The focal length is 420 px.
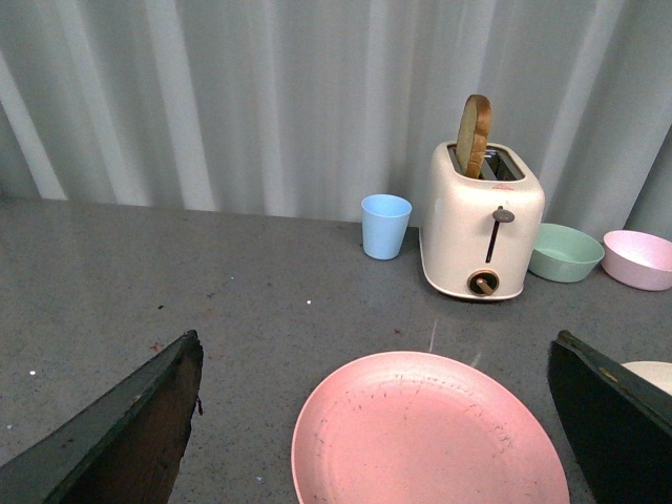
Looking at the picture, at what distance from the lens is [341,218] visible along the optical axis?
30.90 inches

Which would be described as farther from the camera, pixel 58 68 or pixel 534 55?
pixel 58 68

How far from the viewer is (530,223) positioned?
51.3 centimetres

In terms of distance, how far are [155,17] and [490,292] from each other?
61.5cm

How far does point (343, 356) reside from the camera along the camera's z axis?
487mm

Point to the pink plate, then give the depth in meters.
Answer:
(431, 435), 0.399 meters

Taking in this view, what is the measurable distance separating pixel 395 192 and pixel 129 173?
0.475 metres

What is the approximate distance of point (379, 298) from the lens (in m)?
0.581

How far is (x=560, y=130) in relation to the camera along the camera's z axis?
0.659m

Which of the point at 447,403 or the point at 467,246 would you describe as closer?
the point at 447,403

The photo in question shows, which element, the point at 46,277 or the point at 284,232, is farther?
the point at 284,232

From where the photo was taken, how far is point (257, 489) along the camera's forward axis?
35.1cm

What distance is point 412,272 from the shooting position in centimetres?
64.2

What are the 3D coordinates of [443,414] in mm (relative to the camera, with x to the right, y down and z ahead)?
(108, 157, 419)

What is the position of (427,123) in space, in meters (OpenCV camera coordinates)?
(0.151, -0.221, 0.685)

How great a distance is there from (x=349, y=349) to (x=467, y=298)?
0.199 m

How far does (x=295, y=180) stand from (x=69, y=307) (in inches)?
15.72

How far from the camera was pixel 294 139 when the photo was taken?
2.315ft

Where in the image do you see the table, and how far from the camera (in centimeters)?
(127, 285), 58.7 centimeters
